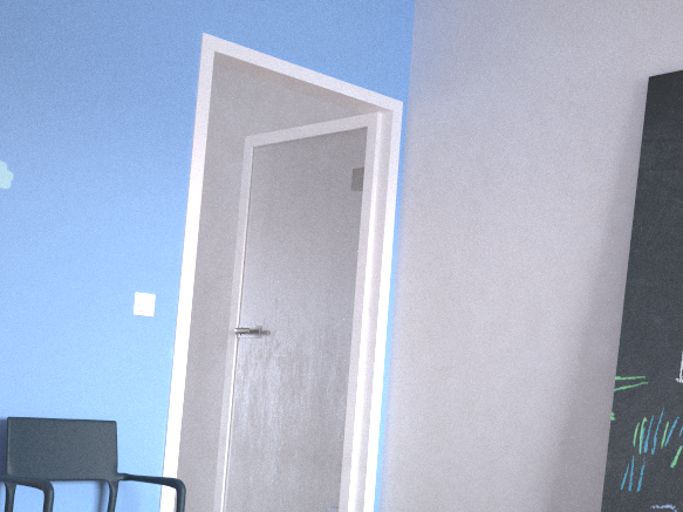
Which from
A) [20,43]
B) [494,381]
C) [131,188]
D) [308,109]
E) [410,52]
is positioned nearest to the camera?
[20,43]

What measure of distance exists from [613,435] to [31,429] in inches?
75.0

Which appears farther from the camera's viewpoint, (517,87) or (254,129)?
(254,129)

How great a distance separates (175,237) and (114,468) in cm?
86

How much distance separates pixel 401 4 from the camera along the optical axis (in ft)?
15.3

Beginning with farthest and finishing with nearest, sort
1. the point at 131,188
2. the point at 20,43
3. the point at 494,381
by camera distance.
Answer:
1. the point at 494,381
2. the point at 131,188
3. the point at 20,43

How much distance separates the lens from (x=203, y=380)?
5611 mm

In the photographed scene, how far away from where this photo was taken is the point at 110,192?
3.72 metres

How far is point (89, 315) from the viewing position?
3.64 meters

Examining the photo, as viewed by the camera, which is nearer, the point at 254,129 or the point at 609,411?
the point at 609,411

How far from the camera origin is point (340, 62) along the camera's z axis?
4.43 m

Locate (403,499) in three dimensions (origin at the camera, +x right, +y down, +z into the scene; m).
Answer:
(0.26, 1.03, 4.32)

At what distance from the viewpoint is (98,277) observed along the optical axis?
144 inches

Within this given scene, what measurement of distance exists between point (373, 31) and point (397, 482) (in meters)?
1.95

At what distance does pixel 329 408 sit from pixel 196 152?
133 centimetres

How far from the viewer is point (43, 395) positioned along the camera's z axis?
351 cm

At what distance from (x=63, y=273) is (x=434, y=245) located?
1562 mm

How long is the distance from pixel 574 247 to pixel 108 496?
1.90 meters

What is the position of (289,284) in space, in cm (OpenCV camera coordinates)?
(-24, 13, 491)

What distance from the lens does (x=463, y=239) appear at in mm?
4279

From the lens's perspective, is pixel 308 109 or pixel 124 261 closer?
pixel 124 261

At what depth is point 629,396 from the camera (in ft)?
11.1

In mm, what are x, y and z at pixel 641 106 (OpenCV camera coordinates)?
(1078, -540, 3691)
